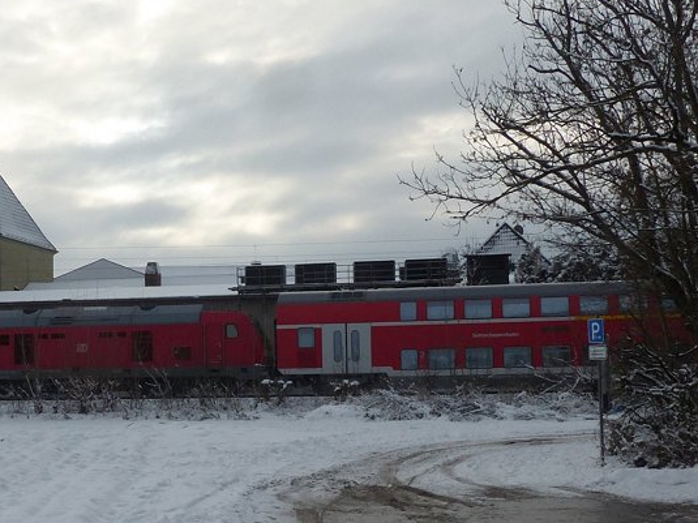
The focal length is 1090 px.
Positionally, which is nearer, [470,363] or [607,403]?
[607,403]

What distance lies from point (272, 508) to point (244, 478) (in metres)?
3.59

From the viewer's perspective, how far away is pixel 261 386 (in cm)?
3798

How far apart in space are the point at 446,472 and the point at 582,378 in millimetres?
14609

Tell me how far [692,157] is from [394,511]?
20.2ft

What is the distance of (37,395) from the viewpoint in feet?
109

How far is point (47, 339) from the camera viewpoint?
39.9 meters

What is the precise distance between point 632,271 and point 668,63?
13.9ft

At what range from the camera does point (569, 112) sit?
52.3 ft

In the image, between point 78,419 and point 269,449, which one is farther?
point 78,419

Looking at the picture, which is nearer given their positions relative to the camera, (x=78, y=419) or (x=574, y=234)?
(x=574, y=234)

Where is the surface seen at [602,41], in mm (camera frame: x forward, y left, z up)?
(16621, -3785, 3326)

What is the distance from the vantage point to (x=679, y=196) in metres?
16.8

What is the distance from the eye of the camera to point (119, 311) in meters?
40.7

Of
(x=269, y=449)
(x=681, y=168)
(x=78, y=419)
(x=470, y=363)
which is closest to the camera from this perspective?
(x=681, y=168)

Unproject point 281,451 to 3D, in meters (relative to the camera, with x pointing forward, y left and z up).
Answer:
(23.00, 1.45, -3.99)

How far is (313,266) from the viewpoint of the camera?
4740 cm

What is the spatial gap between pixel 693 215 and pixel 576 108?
2408 mm

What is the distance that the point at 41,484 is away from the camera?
50.5ft

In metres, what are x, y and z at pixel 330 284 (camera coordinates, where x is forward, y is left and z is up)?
(45.05, 0.79, -0.95)

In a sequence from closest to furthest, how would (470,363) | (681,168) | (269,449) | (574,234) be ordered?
(681,168) → (574,234) → (269,449) → (470,363)

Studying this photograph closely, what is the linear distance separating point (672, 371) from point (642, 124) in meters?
4.21

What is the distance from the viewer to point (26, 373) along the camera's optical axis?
39.0m
